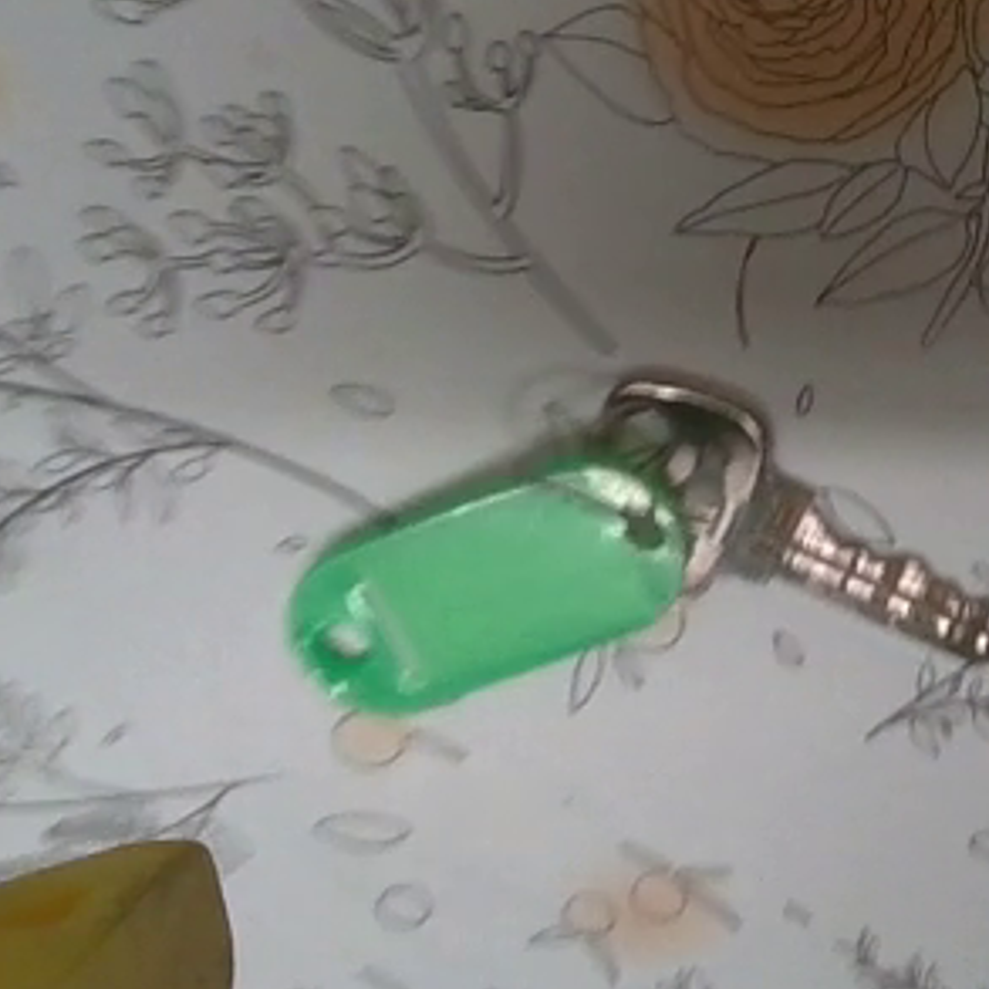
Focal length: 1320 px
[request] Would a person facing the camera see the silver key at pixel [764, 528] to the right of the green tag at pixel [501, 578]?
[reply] No
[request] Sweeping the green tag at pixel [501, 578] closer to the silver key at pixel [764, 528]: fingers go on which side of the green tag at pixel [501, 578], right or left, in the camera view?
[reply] Left
